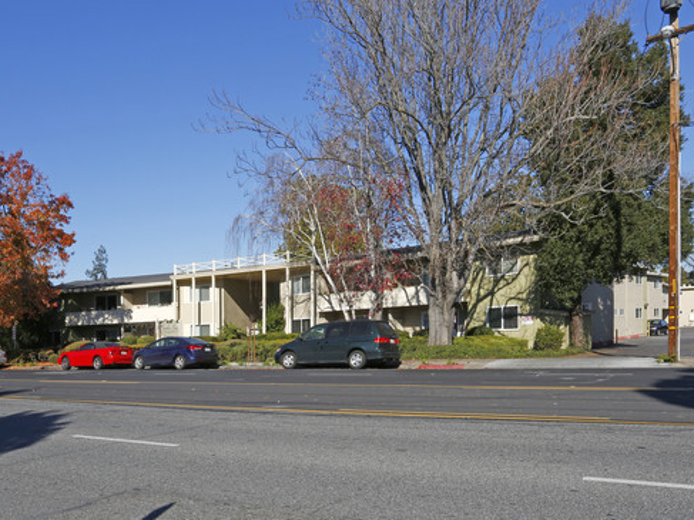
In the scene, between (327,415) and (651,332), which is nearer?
(327,415)

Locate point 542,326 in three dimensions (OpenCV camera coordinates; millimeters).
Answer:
(9190, 3158, 34195)

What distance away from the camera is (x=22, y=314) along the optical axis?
42.8 m

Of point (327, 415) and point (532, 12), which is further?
point (532, 12)

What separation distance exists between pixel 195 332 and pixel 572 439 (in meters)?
41.2

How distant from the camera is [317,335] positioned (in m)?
25.9

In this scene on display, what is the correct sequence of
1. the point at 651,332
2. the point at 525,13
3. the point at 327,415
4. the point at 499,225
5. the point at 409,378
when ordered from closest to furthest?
the point at 327,415 → the point at 409,378 → the point at 525,13 → the point at 499,225 → the point at 651,332

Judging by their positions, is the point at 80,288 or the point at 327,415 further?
the point at 80,288

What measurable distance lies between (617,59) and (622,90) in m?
6.20

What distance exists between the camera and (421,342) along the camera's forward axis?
30808mm

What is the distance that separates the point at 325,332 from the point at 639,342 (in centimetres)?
3056

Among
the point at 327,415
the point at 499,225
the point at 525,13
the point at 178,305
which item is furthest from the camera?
the point at 178,305

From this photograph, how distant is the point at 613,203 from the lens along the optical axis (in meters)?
31.9

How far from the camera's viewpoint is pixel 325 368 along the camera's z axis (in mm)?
26535

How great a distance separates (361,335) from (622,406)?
45.0ft

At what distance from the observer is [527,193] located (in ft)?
92.7

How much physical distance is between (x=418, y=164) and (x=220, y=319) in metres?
22.8

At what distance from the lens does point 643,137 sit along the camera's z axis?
3129 centimetres

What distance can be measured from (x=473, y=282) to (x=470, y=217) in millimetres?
11212

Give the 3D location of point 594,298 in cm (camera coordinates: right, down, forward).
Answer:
(1513, 235, 4443)

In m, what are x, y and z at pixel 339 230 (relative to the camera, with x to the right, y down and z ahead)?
(-0.35, -1.45, 34.94)

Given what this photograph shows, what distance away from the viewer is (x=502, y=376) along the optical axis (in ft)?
60.6

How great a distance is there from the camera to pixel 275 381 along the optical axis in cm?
2015
